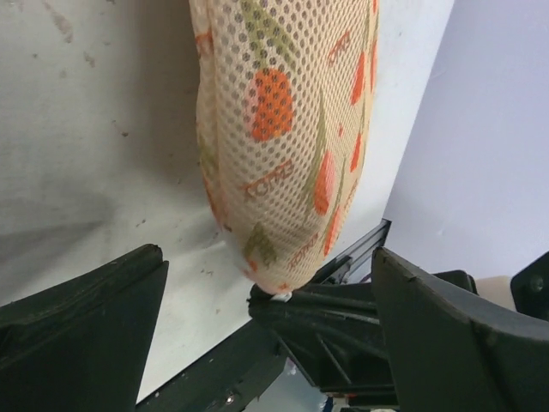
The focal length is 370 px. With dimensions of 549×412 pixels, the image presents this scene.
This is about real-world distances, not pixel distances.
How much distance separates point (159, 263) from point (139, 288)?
0.065ft

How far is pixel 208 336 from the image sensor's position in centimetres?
28.4

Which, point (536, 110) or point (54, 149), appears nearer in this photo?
point (54, 149)

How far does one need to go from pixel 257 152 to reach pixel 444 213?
62.9 centimetres

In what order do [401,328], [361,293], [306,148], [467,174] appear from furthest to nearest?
[467,174] → [361,293] → [306,148] → [401,328]

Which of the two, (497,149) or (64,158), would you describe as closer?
(64,158)

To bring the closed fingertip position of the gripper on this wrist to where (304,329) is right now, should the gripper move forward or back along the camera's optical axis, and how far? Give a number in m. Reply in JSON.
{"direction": "forward", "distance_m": 0.048}

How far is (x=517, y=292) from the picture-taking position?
20.6 cm

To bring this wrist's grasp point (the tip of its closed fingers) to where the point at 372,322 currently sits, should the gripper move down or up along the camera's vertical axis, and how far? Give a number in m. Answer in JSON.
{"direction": "down", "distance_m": 0.043}

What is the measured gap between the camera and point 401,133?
565mm

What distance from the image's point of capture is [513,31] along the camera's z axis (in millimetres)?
564

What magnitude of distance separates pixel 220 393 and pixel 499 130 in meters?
0.572

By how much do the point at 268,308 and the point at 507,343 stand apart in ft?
0.477

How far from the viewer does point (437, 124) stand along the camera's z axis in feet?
2.108

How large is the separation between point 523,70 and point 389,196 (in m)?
0.289

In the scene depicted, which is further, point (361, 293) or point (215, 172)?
point (361, 293)

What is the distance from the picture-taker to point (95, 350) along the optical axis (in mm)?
94

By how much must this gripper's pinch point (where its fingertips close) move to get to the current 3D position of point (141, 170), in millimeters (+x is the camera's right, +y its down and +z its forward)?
(-57, -35, 21)

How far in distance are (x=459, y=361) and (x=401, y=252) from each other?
68.2 centimetres

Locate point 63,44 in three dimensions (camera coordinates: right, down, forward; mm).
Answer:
(-70, -54, 123)

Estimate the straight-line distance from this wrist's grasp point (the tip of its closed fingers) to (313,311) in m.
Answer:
0.064

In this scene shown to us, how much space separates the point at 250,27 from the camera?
0.098 meters

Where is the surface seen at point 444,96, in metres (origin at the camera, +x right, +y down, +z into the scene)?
(0.291, -0.187, 0.630)

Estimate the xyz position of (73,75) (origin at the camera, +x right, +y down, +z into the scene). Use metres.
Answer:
(-0.070, -0.046, 0.130)

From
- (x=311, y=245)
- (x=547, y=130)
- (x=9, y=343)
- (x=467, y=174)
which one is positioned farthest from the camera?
(x=467, y=174)

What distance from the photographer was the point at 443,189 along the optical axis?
658mm

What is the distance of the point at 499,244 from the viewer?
0.627m
